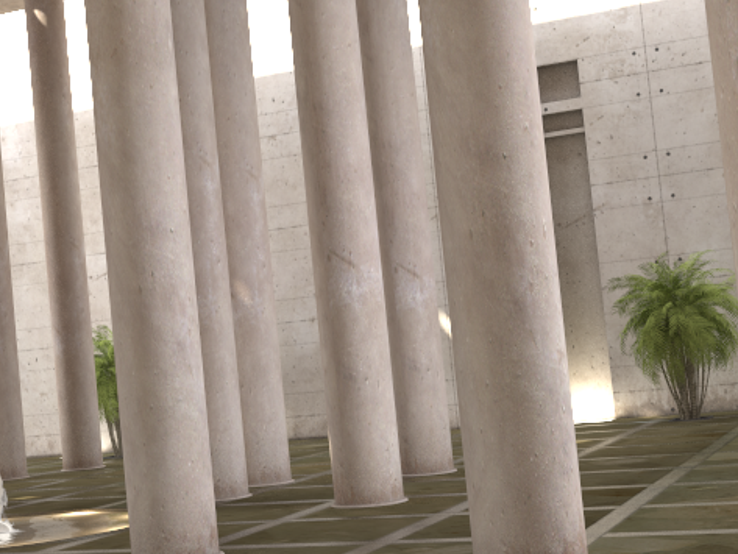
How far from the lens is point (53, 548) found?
14114 mm

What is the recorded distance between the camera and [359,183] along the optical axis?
15.9m

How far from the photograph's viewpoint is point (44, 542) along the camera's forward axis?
47.7 ft

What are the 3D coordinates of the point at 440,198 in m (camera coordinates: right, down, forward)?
(0.51, -0.56, 10.03)

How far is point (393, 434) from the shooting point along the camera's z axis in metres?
15.9

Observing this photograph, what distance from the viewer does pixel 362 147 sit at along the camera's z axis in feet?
52.6

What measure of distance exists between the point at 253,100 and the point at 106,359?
11.6m

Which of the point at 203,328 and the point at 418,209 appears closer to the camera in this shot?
the point at 203,328

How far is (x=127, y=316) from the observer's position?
12.3 metres

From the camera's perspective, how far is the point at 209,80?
18518 mm

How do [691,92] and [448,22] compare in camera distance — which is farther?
[691,92]

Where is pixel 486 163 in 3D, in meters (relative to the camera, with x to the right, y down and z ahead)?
(0.81, -0.79, 9.75)

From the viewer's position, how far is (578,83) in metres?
29.0

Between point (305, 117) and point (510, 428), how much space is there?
7233mm

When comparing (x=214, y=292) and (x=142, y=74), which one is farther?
(x=214, y=292)

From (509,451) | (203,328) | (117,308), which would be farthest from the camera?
(203,328)

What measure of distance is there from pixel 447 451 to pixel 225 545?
6.50 metres

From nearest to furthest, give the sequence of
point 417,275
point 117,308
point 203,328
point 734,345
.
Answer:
1. point 117,308
2. point 203,328
3. point 417,275
4. point 734,345

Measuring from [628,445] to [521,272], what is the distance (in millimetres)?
12136

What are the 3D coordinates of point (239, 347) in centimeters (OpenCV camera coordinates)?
(-186, 100, 1970)

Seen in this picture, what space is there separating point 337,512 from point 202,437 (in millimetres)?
3298

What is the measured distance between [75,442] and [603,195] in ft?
38.4

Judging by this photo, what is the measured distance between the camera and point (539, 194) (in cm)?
986
